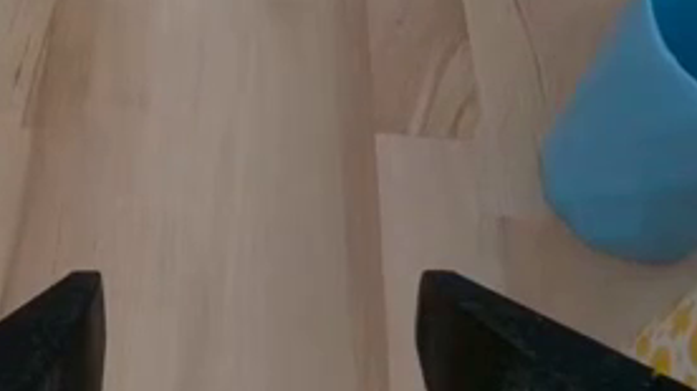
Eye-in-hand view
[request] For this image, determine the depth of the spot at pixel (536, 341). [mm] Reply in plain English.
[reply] The spot at pixel (536, 341) sits 88 millimeters from the camera.
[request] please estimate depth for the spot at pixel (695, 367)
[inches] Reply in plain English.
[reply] Looking through the camera, the spot at pixel (695, 367) is about 8.8 inches away.
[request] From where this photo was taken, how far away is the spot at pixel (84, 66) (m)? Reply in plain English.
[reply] The range from the camera to the spot at pixel (84, 66) is 0.329 meters.
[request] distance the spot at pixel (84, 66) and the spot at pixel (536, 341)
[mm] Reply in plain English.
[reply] Straight-line distance, the spot at pixel (84, 66) to the spot at pixel (536, 341): 282 millimeters.
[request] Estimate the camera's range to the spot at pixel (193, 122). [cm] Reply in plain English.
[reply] Relative to the camera, the spot at pixel (193, 122) sits at a depth of 32.9 centimeters.
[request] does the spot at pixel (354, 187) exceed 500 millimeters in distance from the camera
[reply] no
